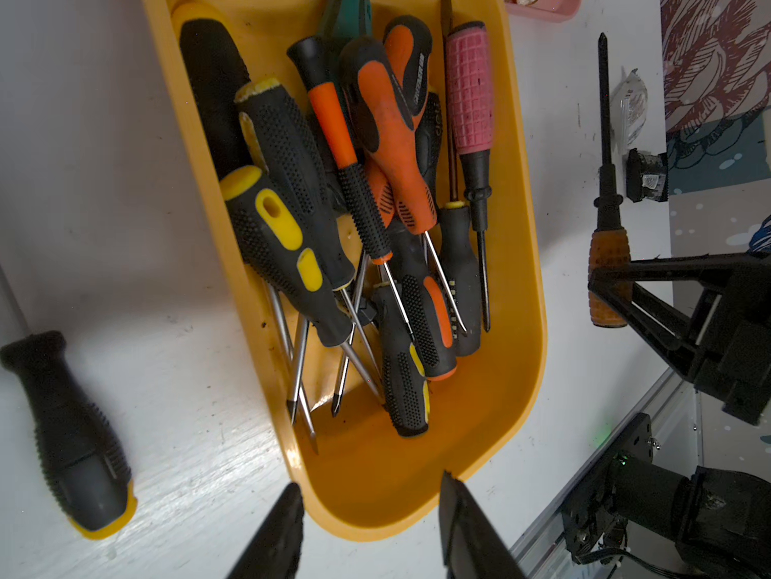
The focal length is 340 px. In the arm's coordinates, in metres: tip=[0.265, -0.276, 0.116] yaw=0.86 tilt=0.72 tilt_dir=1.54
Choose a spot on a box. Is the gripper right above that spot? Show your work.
Box: pixel (389, 505)
Going straight down, the gripper lands at: (261, 397)
Offset right in the image ≈ 0.040 m
Offset up in the image ≈ -0.039 m
Image right, in the arm's axes = (cos(yaw), sin(yaw)) = (cos(0.86), sin(0.86)) = (0.652, 0.758)
Image up, in the arm's axes = (-sin(yaw), cos(yaw)) = (-0.758, 0.652)
Move = offset right * image right + offset up * image up = 0.040 * (0.652, 0.758) + (-0.039) * (-0.758, 0.652) = (0.056, 0.005) m
Goal = tip + move = (0.265, -0.276) + (0.056, 0.005) = (0.321, -0.271) m
Length of the move = sqrt(0.056^2 + 0.005^2) = 0.056 m
Lined up (within 0.02 m)? 0.056 >= 0.02, so no
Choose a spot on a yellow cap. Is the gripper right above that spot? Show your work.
Yellow cap: pixel (112, 527)
Going straight down, the gripper lands at: (261, 397)
Offset right in the image ≈ -0.062 m
Offset up in the image ≈ -0.031 m
Image right, in the arm's axes = (cos(yaw), sin(yaw)) = (cos(0.86), sin(0.86)) = (0.652, 0.758)
Image up, in the arm's axes = (-sin(yaw), cos(yaw)) = (-0.758, 0.652)
Move = offset right * image right + offset up * image up = -0.062 * (0.652, 0.758) + (-0.031) * (-0.758, 0.652) = (-0.017, -0.067) m
Goal = tip + move = (0.265, -0.276) + (-0.017, -0.067) = (0.248, -0.343) m
Length of the move = sqrt((-0.017)^2 + (-0.067)^2) = 0.069 m
Lined up (within 0.02 m)? 0.069 >= 0.02, so no
